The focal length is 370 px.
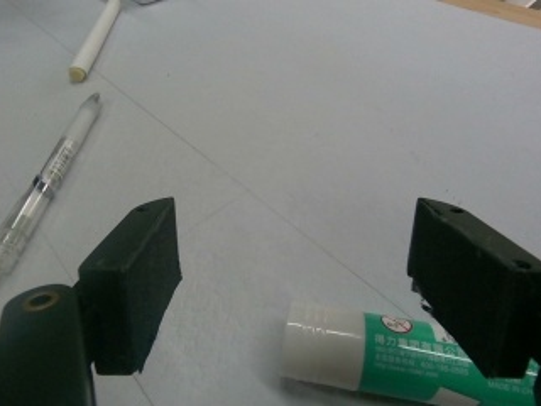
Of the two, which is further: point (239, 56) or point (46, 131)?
point (239, 56)

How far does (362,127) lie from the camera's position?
23.1cm

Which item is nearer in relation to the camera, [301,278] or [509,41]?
[301,278]

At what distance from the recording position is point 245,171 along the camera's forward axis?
20.6 cm

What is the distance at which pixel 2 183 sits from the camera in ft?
0.667

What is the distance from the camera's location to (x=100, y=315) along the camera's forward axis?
64 mm

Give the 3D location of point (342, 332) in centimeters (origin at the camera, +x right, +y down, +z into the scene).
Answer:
(2.4, 4.3, 12.1)

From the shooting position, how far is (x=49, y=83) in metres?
0.273

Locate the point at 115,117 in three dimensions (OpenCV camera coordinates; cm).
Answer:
(-10.4, -5.7, 24.3)

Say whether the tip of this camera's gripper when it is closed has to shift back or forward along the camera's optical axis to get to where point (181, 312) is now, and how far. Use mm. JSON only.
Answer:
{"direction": "forward", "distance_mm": 39}

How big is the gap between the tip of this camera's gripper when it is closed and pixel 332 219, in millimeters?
74

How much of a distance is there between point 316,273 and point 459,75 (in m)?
0.200

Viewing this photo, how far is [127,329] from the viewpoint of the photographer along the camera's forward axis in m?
0.065

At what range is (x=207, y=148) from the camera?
8.67 inches

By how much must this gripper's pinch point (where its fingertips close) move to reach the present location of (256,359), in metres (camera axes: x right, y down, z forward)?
(-0.011, 0.053, 0.026)

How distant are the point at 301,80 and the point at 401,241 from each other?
147 mm

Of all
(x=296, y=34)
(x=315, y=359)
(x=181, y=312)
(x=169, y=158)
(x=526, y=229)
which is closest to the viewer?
(x=315, y=359)

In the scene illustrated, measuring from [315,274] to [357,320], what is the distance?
0.040 metres

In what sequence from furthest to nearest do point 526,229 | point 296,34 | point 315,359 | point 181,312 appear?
point 296,34 → point 526,229 → point 181,312 → point 315,359

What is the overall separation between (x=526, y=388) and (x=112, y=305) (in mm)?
101

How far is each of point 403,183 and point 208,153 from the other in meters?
0.111

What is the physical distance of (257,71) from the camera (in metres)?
0.277

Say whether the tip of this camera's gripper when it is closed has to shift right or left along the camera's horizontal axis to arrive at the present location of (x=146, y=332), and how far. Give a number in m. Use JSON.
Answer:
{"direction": "left", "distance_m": 0.031}

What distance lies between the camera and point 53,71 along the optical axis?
28.6cm

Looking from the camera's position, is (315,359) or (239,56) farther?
(239,56)

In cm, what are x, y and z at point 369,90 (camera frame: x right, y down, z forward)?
(6.9, -7.9, 25.8)

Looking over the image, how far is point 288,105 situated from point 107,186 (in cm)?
12.6
